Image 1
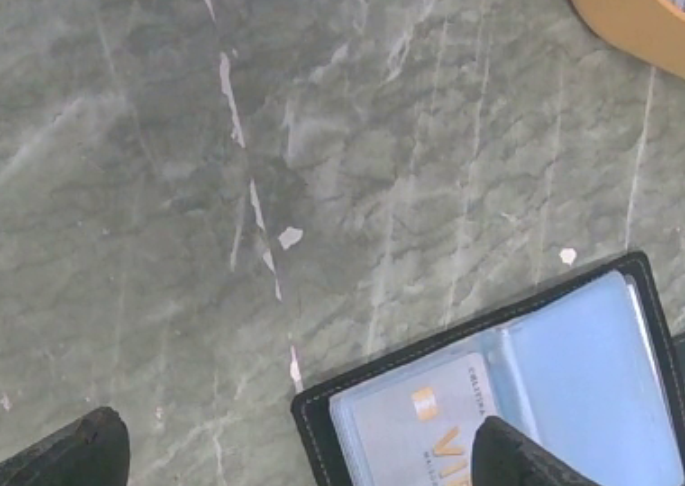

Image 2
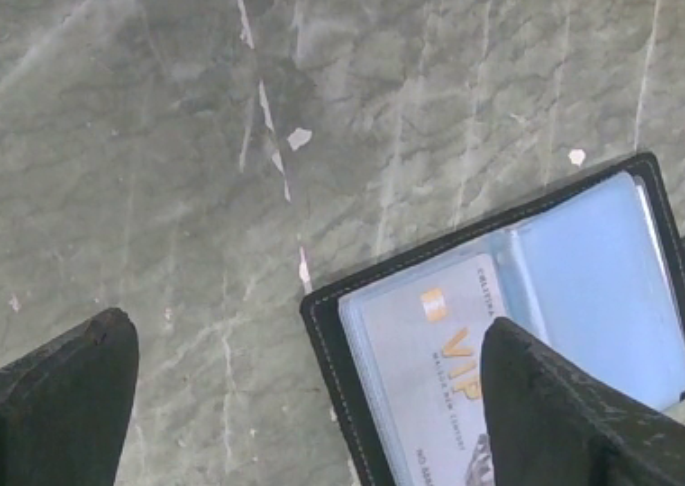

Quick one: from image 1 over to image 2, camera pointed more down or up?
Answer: Down.
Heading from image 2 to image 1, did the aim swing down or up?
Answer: Up.
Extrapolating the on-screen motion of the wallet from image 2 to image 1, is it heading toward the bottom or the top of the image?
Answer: The bottom.
